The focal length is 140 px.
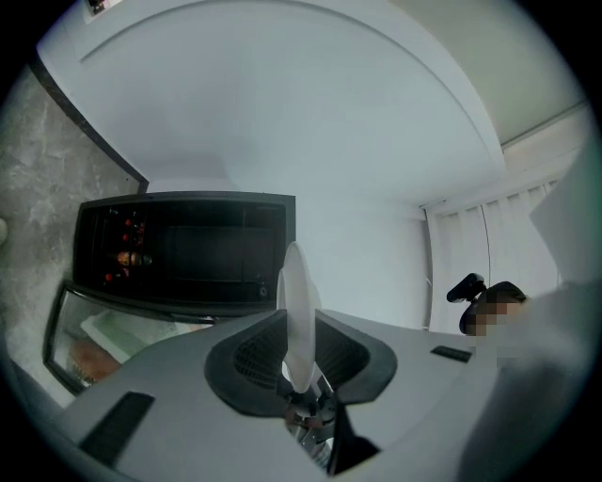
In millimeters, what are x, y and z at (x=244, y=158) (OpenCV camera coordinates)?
(-295, -423, 642)

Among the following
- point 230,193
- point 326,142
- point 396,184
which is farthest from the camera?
point 396,184

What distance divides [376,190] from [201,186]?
1248 mm

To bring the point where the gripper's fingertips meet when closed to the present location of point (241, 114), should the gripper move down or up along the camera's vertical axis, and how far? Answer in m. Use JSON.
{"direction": "up", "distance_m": 0.518}

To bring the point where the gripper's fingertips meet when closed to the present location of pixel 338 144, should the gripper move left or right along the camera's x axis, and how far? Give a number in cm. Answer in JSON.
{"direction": "right", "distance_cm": 16.3}

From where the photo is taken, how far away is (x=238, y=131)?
1.545 feet

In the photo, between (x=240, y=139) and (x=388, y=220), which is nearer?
(x=240, y=139)

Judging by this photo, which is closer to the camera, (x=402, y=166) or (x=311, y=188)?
(x=402, y=166)

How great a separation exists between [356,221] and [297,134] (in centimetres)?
77.1

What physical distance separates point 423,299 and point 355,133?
172.8 cm

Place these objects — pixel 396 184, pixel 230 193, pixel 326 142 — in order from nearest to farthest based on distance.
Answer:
pixel 230 193
pixel 326 142
pixel 396 184

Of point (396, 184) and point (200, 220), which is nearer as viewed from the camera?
point (200, 220)

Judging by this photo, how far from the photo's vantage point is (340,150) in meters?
0.611

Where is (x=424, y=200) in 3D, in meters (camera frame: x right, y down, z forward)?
(1.237, -0.399, 1.134)

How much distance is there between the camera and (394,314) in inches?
41.95

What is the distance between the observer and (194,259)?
603mm

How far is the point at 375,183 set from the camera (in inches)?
35.40

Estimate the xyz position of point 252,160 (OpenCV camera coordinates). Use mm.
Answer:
(-256, -420, 664)

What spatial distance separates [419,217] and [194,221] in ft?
6.304

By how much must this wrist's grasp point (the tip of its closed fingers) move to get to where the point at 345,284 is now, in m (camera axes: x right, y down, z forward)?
(0.309, 0.264, 0.858)

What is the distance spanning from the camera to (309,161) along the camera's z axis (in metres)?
0.698

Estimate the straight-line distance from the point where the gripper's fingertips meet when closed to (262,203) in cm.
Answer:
39.7

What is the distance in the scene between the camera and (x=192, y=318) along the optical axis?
0.284 metres

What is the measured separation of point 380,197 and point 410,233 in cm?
54.4

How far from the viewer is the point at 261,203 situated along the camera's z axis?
44.2cm

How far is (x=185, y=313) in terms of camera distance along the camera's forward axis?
28.3 cm

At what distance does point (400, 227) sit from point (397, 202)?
0.243 m
